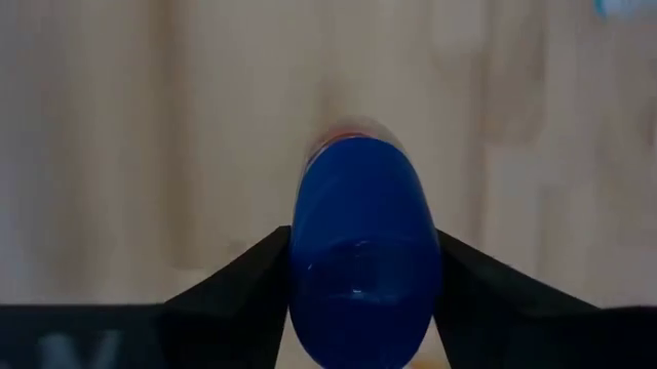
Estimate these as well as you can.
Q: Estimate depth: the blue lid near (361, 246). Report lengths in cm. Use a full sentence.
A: The camera sees the blue lid near (361, 246) at a depth of 7.7 centimeters.
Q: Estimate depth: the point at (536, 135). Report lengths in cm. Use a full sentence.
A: The camera sees the point at (536, 135) at a depth of 28.0 centimeters.
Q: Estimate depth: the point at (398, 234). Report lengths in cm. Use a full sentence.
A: The camera sees the point at (398, 234) at a depth of 7.8 centimeters.
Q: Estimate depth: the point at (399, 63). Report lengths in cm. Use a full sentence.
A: The camera sees the point at (399, 63) at a depth of 27.3 centimeters.
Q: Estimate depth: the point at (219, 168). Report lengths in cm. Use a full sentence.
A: The camera sees the point at (219, 168) at a depth of 28.5 centimeters.
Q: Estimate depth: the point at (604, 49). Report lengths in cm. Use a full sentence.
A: The camera sees the point at (604, 49) at a depth of 27.0 centimeters.
